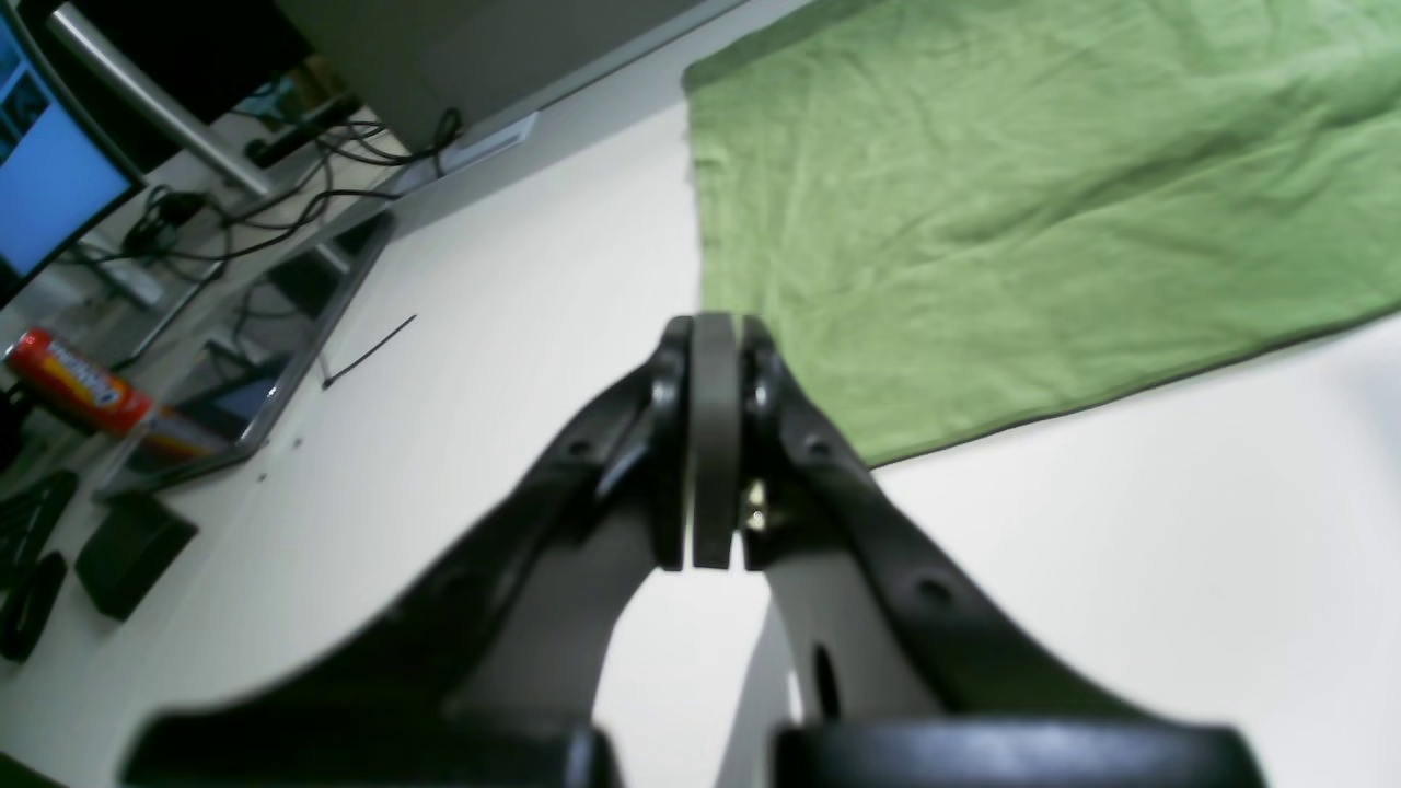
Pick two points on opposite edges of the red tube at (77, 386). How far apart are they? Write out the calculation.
True size ~ 5.8 cm
Endpoints: (63, 409), (92, 363)
Size in pixels = sqrt((92 - 63)**2 + (409 - 363)**2) = 54 px
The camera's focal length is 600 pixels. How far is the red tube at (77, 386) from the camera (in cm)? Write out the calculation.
Distance = focal length * true size / size in pixels = 600 * 5.8 / 54 = 64.4 cm
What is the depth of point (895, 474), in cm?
22.1
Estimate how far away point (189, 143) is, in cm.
104.4
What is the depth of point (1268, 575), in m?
0.154
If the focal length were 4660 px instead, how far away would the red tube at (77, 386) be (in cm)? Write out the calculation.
Distance = focal length * true size / size in pixels = 4660 * 5.8 / 54 = 500.5 cm
